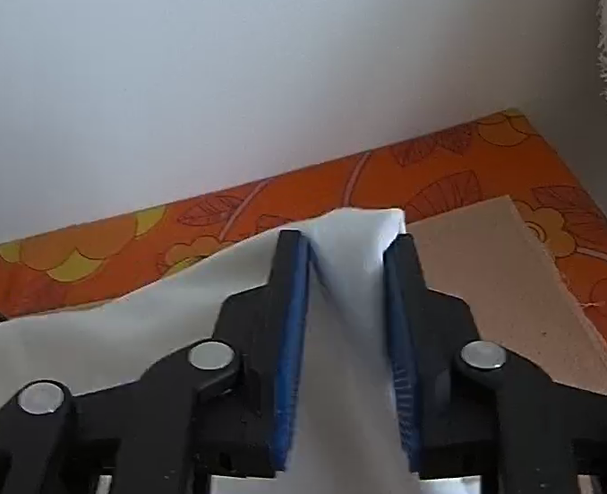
(1) Does the photo show an orange floral cover? Reply YES or NO.
Solution: YES.
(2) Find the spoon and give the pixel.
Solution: Not in this picture.
(3) How far is the spot at pixel (330, 65) to the spot at pixel (45, 271) (mm)?
Solution: About 281 mm.
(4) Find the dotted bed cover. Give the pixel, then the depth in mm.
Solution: Not visible.
(5) Please give distance of the spot at pixel (192, 169) from the spot at pixel (1, 260). Measure in mm.
Solution: About 191 mm.
